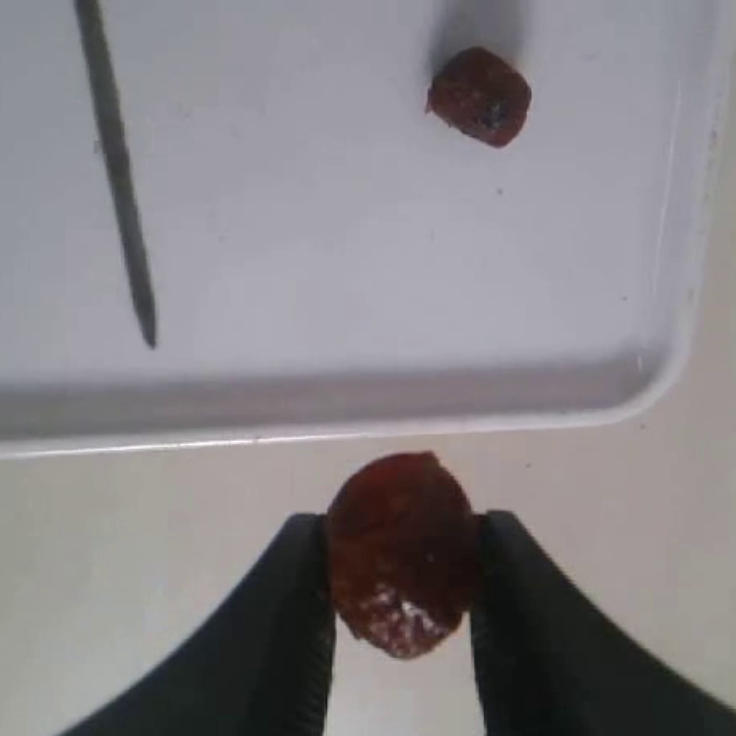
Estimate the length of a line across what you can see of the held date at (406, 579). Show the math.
Physical size: about 2.9 cm
Edges: (391, 456), (417, 657)
Size in the image = sqrt((417 - 391)^2 + (657 - 456)^2) = 203 px
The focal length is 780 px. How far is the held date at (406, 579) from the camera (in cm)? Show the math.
Distance = focal length * physical size / size in the image = 780 * 2.9 / 203 = 11.1 cm
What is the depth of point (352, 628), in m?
0.112
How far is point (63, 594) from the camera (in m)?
0.271
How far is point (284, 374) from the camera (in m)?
0.257
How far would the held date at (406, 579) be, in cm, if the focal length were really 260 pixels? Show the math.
Distance = focal length * physical size / size in the image = 260 * 2.9 / 203 = 3.7 cm
